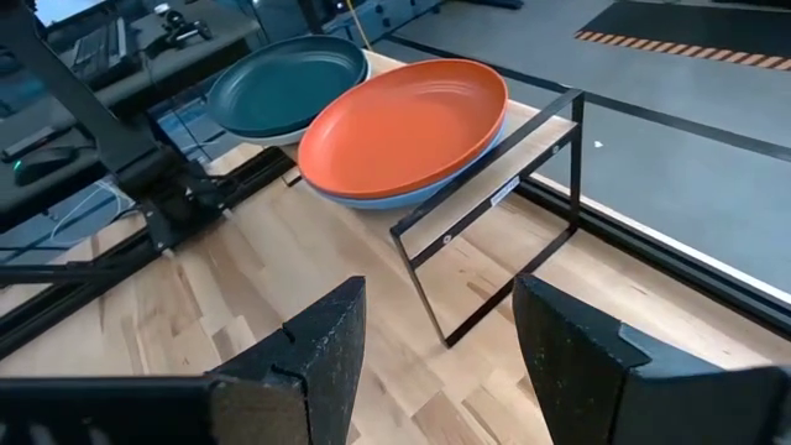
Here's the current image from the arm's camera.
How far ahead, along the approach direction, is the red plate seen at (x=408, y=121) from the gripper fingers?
30.9 cm
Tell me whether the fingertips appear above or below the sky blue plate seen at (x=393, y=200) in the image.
below
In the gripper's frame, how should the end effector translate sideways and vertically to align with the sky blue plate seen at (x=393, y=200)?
1.8 cm to the left, then 3.6 cm down
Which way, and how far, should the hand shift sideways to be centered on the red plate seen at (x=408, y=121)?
0.6 cm to the left
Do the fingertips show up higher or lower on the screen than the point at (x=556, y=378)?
higher
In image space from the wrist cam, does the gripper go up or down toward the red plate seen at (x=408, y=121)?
up
